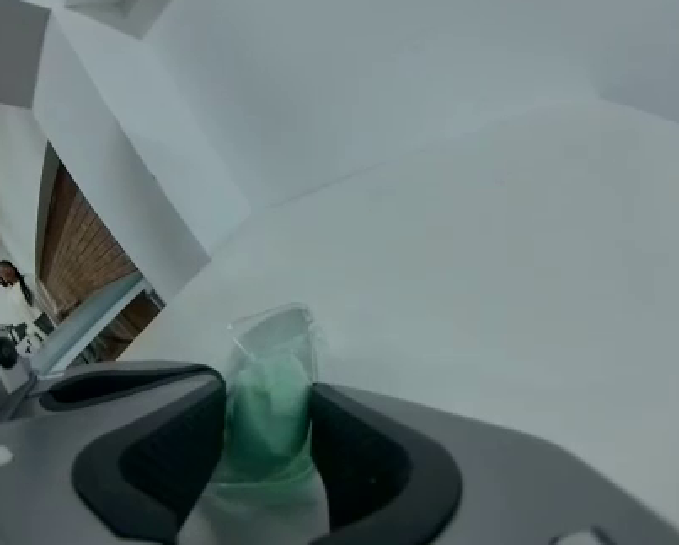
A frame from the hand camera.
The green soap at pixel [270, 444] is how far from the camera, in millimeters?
98
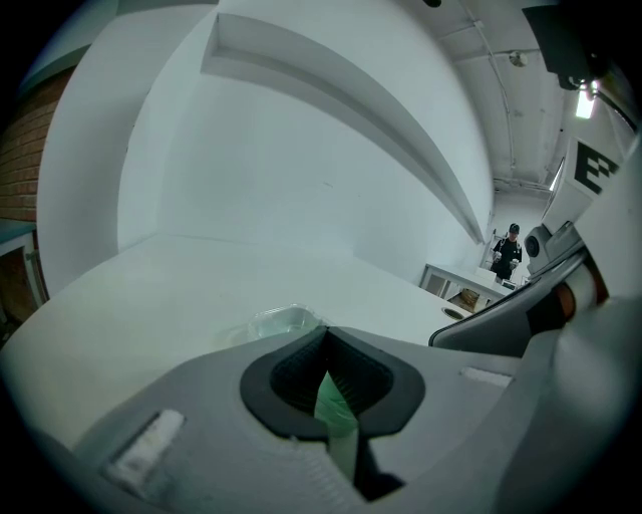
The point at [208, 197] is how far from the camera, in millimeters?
398
